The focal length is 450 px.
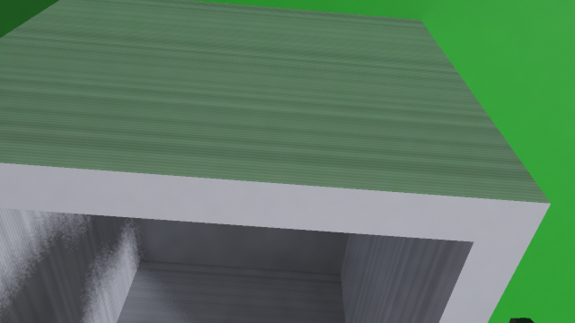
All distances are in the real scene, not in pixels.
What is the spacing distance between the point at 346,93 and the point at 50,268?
0.257 ft

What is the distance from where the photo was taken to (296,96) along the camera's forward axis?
82 millimetres

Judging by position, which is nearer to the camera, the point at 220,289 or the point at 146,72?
the point at 146,72

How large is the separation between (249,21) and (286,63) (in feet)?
0.086

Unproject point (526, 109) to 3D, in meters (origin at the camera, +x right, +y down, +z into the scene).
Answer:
(0.074, -0.016, 0.142)

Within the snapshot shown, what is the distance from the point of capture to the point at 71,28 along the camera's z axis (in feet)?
0.330

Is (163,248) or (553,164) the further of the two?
(163,248)

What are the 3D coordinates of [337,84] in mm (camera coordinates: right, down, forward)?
(10, -15, 87)

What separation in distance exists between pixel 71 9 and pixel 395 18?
0.084 metres

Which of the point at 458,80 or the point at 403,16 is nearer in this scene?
the point at 458,80

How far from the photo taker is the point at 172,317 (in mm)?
159

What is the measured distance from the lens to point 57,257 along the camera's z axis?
0.108 meters

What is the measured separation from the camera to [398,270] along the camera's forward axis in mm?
102

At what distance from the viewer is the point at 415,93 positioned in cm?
8.6

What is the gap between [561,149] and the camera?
15.0 centimetres

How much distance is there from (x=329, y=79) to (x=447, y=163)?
0.102 feet

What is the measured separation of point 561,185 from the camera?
0.158 meters
